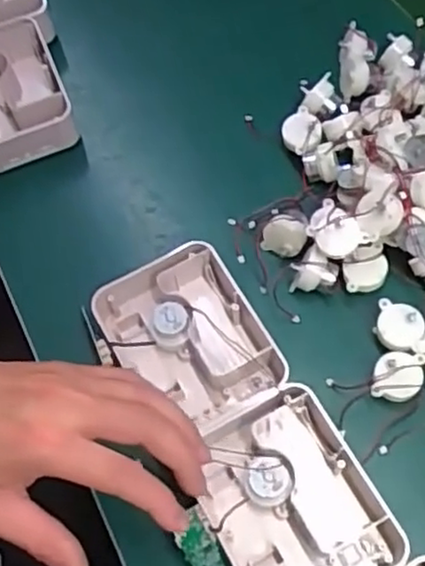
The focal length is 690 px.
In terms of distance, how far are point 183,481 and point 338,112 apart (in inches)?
13.47

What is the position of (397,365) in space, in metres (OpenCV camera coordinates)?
(0.126, 0.056, 0.472)

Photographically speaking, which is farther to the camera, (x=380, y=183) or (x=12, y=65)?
(x=12, y=65)

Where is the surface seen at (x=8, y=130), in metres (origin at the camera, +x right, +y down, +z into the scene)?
(-0.180, -0.134, 0.600)

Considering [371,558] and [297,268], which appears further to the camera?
[297,268]

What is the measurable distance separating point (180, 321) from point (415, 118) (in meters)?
0.255

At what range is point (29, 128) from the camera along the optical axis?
0.569m

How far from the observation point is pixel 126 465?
1.139 ft

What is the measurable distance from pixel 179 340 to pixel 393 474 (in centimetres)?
17.1

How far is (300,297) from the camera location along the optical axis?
0.525 m

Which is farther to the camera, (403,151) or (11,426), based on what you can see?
(403,151)

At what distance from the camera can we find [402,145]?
0.515 meters

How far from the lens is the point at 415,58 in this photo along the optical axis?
58.8 cm

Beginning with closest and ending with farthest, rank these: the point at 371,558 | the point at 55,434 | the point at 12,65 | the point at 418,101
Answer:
the point at 55,434, the point at 371,558, the point at 418,101, the point at 12,65

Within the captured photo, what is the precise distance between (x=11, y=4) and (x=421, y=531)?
21.92 inches

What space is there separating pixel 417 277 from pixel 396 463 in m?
0.139

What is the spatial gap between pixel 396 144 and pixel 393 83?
0.244 feet

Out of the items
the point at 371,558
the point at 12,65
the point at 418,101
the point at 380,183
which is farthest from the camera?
the point at 12,65

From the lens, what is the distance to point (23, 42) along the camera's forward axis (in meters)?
0.625

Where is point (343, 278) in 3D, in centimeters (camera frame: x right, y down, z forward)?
(9.6, -0.3, 50.7)

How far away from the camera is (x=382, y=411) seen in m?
0.488

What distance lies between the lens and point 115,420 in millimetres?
358

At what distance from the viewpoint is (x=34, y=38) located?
2.032 ft
